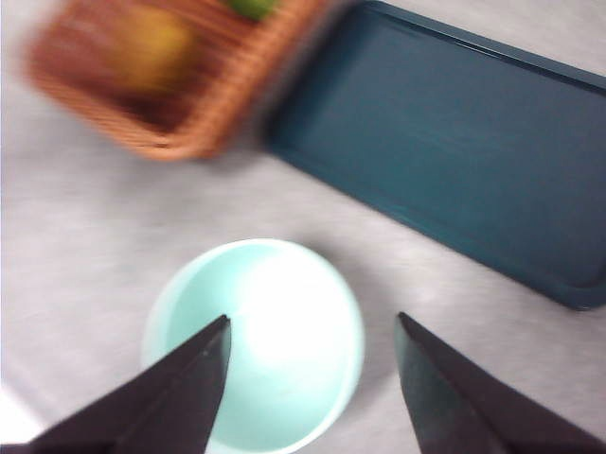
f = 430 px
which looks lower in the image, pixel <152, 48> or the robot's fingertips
the robot's fingertips

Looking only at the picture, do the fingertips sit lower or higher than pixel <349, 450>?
higher

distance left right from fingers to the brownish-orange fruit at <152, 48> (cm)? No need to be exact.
left: 12

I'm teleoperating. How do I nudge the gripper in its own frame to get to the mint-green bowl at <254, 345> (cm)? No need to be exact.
left: 4, down: 11, forward: 14

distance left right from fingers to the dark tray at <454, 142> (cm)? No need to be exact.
right: 10

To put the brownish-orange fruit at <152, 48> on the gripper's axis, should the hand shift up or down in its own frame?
up

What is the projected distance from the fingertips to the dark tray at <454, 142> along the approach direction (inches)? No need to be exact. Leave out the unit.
8

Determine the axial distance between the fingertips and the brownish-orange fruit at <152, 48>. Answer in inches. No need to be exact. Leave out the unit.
10

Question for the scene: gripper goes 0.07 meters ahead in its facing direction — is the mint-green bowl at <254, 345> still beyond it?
yes

